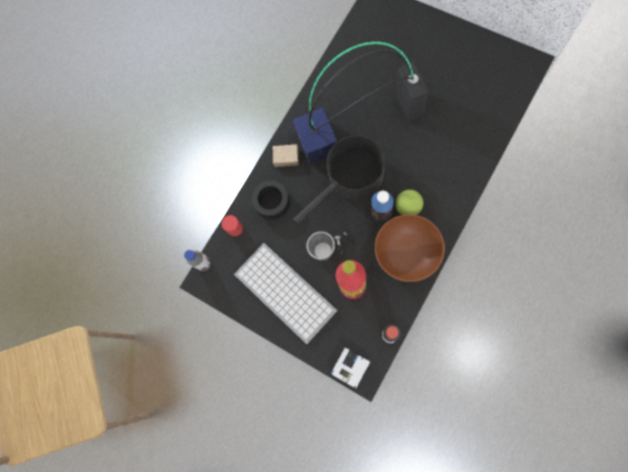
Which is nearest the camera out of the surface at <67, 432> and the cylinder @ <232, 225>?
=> the cylinder @ <232, 225>
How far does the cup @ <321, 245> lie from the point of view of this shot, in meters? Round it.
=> roughly 1.5m
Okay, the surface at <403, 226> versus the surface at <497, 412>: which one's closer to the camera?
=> the surface at <403, 226>
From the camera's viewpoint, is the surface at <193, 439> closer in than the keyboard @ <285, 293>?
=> no
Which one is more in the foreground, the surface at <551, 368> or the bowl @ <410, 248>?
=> the bowl @ <410, 248>
